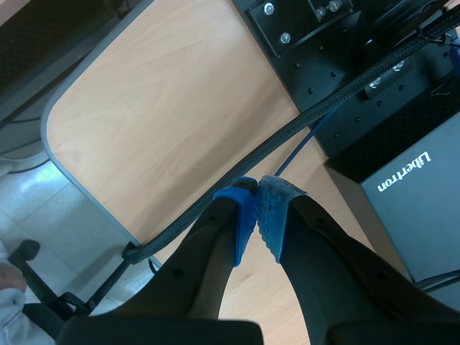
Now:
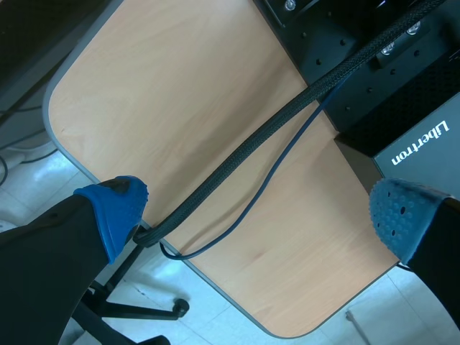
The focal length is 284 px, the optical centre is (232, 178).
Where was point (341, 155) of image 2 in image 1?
[330, 180]
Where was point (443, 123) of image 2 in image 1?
[425, 154]
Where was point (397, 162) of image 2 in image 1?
[382, 189]
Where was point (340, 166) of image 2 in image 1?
[329, 190]
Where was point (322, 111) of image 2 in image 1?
[313, 137]
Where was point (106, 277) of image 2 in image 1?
[88, 294]
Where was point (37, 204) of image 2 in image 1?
[22, 216]
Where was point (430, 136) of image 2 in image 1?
[413, 165]
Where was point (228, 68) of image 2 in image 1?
[224, 93]
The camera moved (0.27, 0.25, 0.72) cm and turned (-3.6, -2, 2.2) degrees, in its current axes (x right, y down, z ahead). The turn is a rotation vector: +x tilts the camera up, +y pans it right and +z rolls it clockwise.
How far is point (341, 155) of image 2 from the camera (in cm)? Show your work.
Same point in image 1: (330, 180)
Lens distortion: small
Corrected for the turn = (330, 180) rotated by (3.6, 2, -2.2) degrees = (341, 158)
Shift in y = 158 - 155 = 3 px, too small to triangulate
Depth by eye ≈ 33.1 cm
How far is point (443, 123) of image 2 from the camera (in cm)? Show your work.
Same point in image 1: (425, 154)
Lens distortion: small
Corrected for the turn = (425, 154) rotated by (3.6, 2, -2.2) degrees = (440, 127)
Shift in y = 127 - 123 = 4 px, too small to triangulate
Depth by eye ≈ 24.9 cm
